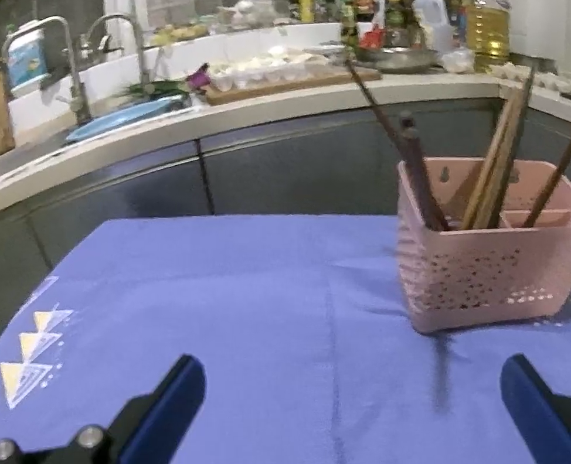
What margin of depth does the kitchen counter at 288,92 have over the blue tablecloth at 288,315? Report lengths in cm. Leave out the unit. 37.7
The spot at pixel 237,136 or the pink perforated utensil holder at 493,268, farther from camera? spot at pixel 237,136
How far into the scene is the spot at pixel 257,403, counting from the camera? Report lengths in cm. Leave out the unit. 24.3
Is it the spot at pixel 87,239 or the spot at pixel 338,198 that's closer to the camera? spot at pixel 87,239
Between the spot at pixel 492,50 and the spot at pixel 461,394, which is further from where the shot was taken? spot at pixel 492,50
